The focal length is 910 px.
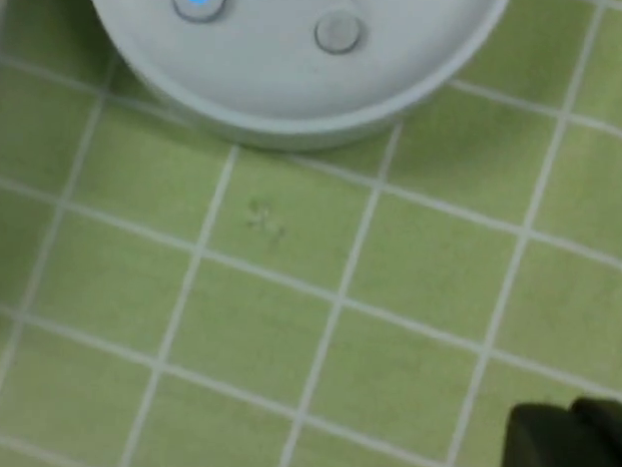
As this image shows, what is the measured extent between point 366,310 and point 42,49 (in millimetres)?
138

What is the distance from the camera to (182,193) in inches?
11.67

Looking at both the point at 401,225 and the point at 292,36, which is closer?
the point at 292,36

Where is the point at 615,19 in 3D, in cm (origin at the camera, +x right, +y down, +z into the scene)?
(9.9, -7.0, 30.7)

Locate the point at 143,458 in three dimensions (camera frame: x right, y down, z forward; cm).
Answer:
(-5.4, 7.2, 28.9)

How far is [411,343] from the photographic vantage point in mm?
296

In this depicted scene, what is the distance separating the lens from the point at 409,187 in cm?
30.0

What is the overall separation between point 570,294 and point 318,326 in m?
0.08

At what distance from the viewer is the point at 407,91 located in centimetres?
27.4

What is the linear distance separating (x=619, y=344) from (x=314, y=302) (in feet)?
0.32

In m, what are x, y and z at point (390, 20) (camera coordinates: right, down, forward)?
(0.023, -0.063, 0.270)

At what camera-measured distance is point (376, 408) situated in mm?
293

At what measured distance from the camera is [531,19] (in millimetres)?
306

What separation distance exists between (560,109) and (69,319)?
174mm

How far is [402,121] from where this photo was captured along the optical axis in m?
0.30

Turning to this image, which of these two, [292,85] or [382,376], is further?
[382,376]

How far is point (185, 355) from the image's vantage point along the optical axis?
292mm

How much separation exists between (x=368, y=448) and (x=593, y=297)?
0.09 m

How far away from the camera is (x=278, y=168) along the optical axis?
29.8 centimetres

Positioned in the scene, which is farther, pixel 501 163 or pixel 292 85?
pixel 501 163

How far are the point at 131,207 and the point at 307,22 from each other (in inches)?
3.29
